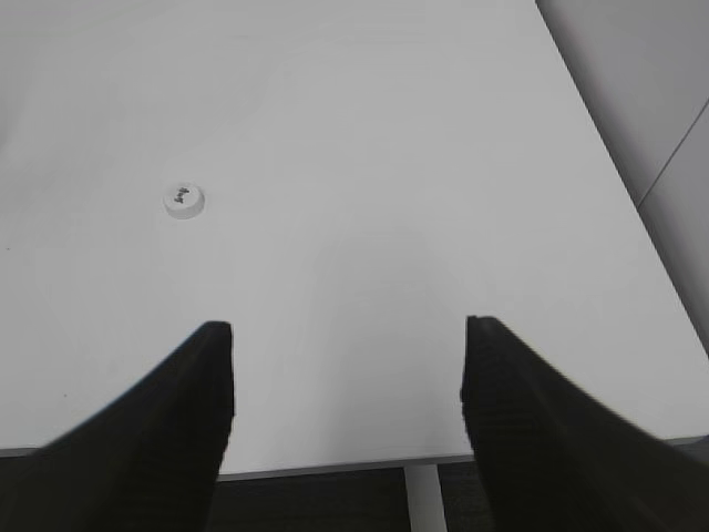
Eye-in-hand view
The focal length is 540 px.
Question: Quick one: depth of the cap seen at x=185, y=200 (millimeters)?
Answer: 445 mm.

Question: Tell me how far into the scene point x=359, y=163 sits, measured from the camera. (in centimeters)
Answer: 49.2 cm.

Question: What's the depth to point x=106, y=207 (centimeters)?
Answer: 45.1 cm.

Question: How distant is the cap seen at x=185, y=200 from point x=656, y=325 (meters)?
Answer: 0.376 m.

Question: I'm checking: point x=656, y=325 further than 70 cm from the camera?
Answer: No.

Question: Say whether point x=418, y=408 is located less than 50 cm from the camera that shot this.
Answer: Yes.

